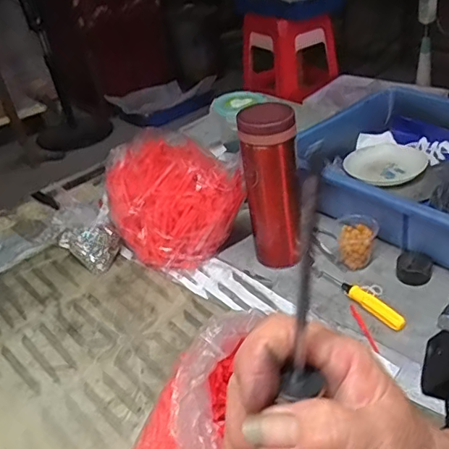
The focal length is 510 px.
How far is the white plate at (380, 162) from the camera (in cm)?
76.3
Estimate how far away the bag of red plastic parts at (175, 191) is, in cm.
64.8
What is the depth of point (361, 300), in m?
0.543
